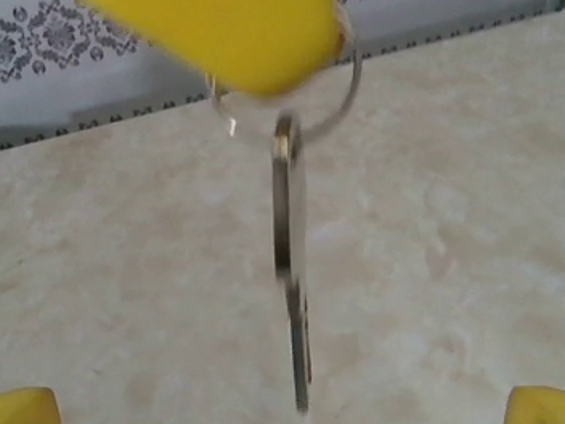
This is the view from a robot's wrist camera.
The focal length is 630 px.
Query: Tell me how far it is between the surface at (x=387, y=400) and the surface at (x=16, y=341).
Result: 22.2 cm
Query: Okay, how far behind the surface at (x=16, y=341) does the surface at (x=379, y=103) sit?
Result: 18.9 cm
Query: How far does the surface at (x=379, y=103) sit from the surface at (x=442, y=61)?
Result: 10.2 cm
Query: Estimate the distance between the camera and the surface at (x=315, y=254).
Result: 41.3 cm
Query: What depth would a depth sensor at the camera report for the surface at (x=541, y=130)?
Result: 49.9 cm
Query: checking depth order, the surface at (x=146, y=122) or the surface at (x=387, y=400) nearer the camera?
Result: the surface at (x=387, y=400)
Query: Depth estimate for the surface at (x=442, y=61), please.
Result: 62.3 cm
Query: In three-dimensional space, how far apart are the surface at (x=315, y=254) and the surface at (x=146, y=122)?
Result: 25.9 cm
